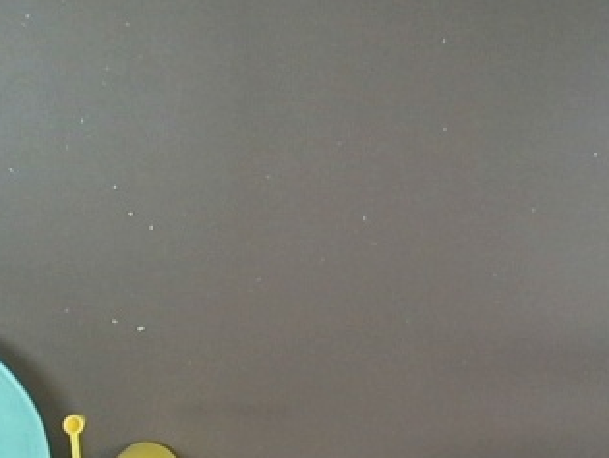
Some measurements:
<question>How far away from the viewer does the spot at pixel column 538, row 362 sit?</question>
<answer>about 501 mm</answer>
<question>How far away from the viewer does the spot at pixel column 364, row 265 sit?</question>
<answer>about 505 mm</answer>
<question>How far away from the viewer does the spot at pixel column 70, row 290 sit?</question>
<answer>about 515 mm</answer>
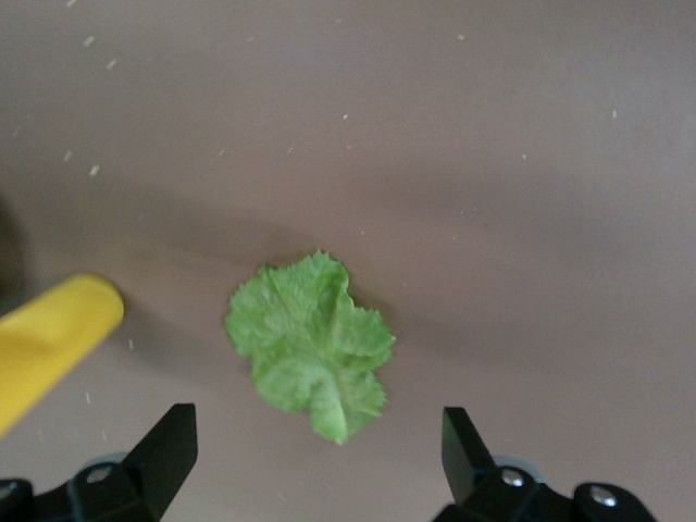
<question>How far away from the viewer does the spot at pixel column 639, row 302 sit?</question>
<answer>about 298 mm</answer>
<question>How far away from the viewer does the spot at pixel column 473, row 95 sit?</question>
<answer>about 247 mm</answer>
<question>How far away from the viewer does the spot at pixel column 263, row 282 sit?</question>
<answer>about 299 mm</answer>
